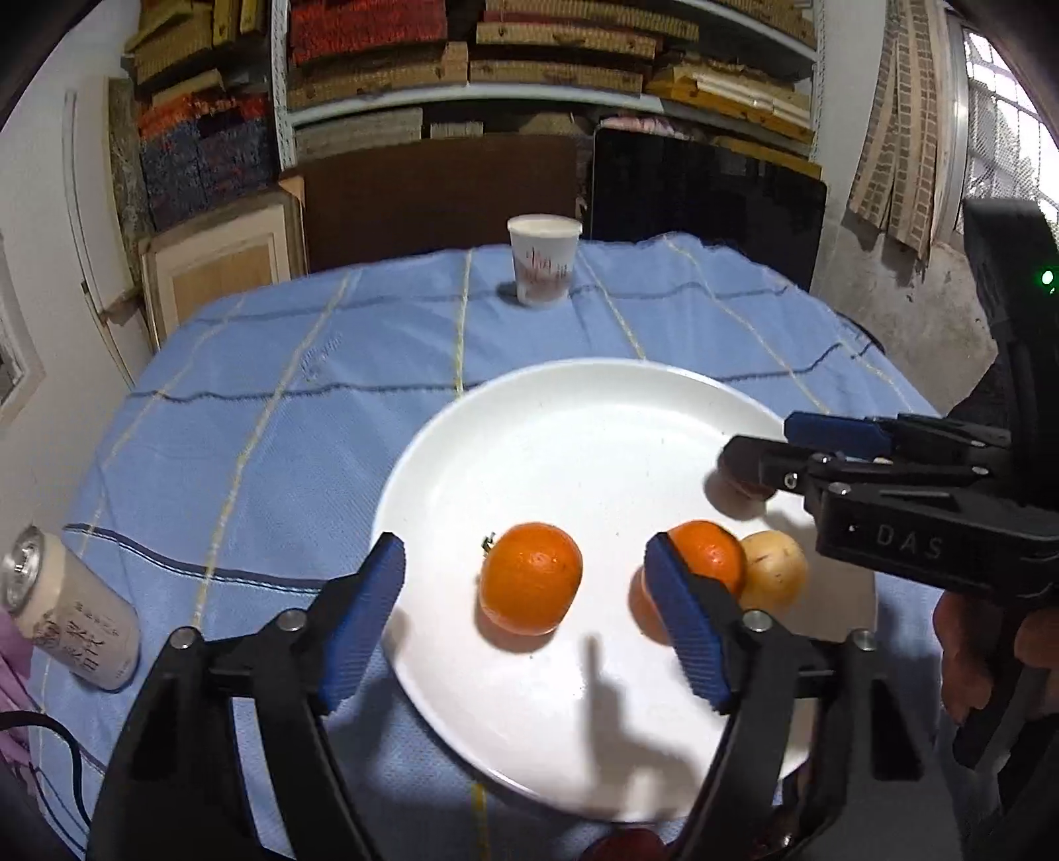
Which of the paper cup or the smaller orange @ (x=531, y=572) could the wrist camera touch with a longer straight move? The paper cup
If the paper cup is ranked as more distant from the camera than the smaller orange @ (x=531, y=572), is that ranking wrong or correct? Correct
